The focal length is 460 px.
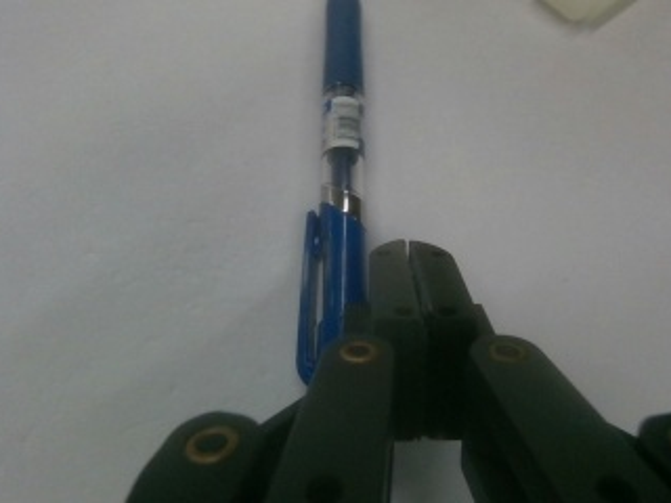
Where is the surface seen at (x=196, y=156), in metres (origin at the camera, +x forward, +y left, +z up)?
(0.127, 0.038, 0.026)

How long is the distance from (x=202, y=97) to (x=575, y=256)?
11.6 centimetres

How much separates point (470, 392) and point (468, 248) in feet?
0.19

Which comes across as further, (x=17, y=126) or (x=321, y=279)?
(x=17, y=126)

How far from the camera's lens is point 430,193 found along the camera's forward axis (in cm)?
12.7

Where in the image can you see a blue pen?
(340,189)

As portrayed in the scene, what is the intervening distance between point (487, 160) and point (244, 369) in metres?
0.09

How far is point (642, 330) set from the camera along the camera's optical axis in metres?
0.12

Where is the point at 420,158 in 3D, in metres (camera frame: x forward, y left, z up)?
(0.132, -0.025, 0.027)

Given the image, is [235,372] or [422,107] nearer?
[235,372]

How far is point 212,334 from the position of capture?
4.29 inches

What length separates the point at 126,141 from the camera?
12.8cm

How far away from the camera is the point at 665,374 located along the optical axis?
0.11 metres

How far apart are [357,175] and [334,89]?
2.6cm

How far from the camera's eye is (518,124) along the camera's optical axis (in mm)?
139

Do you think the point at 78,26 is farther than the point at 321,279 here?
Yes

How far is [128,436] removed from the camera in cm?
10.0

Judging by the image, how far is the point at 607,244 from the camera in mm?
125
